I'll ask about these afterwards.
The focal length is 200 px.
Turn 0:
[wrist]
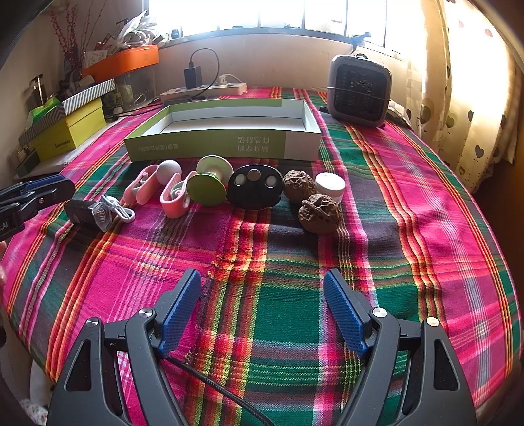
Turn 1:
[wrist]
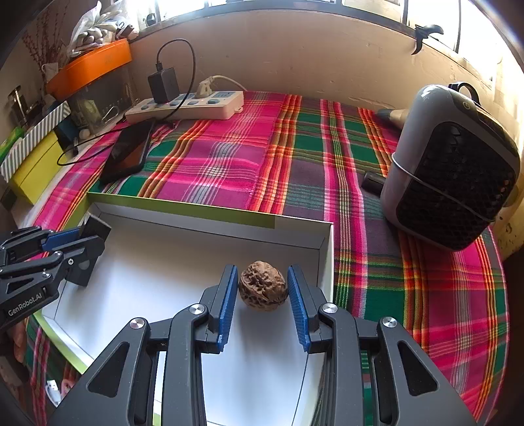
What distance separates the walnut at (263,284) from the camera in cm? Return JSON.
{"result_cm": 10}
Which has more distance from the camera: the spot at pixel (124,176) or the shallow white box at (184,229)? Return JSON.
{"result": "spot at pixel (124,176)"}
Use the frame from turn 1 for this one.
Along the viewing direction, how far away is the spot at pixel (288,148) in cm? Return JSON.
{"result_cm": 23}
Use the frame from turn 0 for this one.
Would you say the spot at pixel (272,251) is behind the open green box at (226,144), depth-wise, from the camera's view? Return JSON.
{"result": false}
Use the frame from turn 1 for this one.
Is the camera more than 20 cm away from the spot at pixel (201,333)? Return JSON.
{"result": false}
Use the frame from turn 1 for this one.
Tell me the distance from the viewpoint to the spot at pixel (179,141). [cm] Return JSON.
{"result_cm": 25}
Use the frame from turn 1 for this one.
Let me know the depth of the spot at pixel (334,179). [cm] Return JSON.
{"result_cm": 20}
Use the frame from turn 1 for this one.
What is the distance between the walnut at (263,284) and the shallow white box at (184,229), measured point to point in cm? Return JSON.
{"result_cm": 9}
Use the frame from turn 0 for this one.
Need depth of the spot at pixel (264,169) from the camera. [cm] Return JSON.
{"result_cm": 16}
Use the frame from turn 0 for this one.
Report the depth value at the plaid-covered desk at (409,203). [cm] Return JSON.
{"result_cm": 17}
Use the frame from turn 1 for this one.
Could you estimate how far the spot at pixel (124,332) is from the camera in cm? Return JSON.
{"result_cm": 6}
